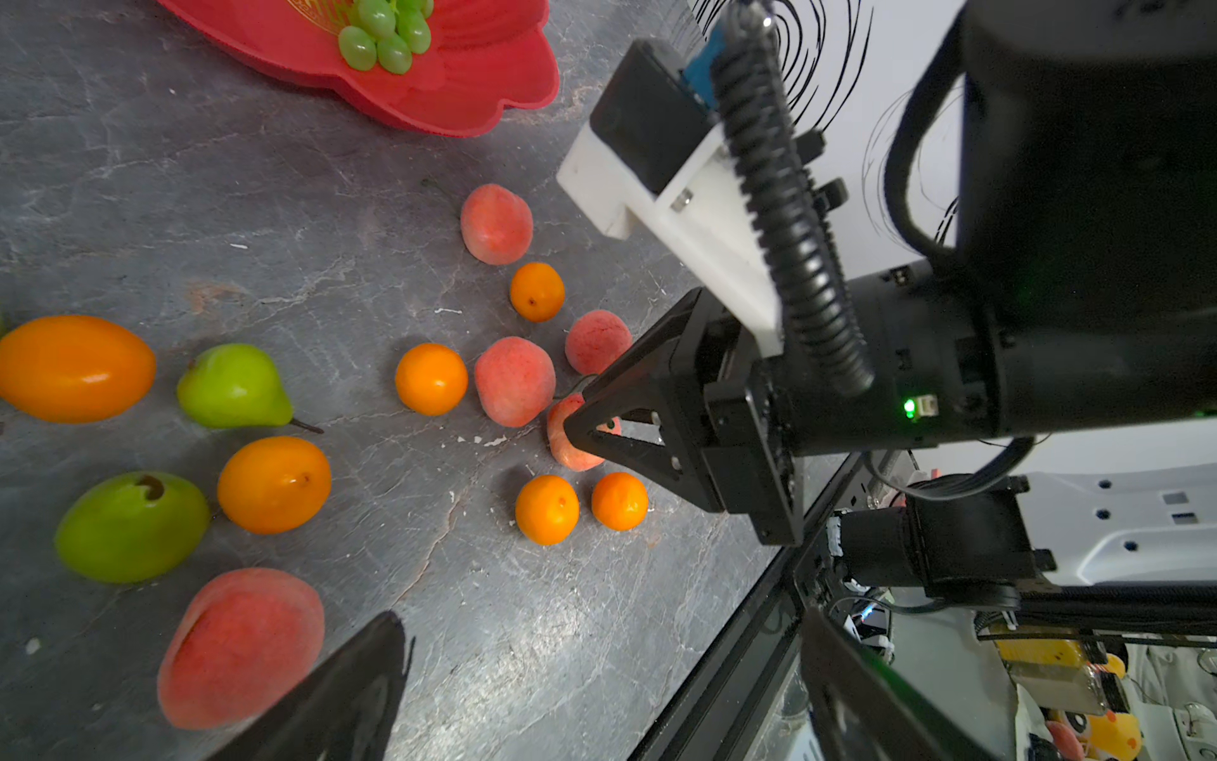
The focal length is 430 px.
<question>If the image is rotated 180 degrees, which side of the peach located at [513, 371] does the green apple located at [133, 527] end up on: left or right?</question>
<answer>right</answer>
<question>Where would you grab the pear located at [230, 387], its left or right side, to pull it in toward the middle of the image?</question>
<answer>right</answer>
<question>Looking from the camera, where would a wedge on the green apple stop it from drifting sideways into the peach, left or right?</question>
<answer>right</answer>
<question>Suppose we store range-from-camera for the peach and the green apple. Which gets the maximum of the two ranges, the peach or the green apple?</question>
<answer>the peach</answer>
<question>If this photo were cropped to just its right half, would most of the pear survive the crop?</question>
<answer>no</answer>
